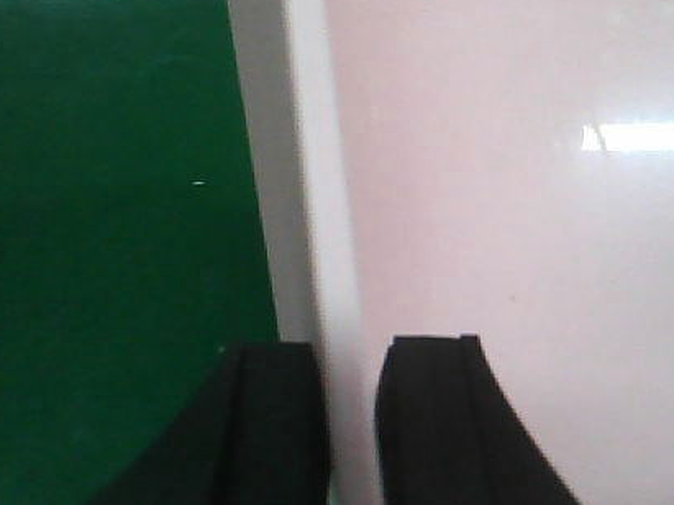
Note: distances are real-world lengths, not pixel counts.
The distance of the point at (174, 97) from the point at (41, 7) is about 10.5 centimeters.
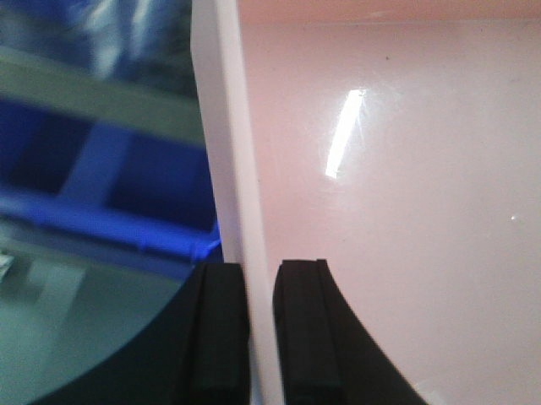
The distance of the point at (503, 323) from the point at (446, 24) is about 16.3 centimeters.
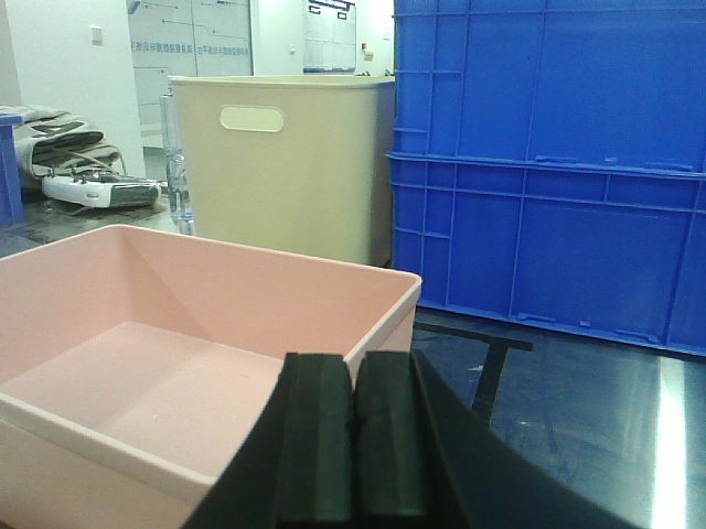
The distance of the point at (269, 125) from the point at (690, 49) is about 38.1 centimeters.
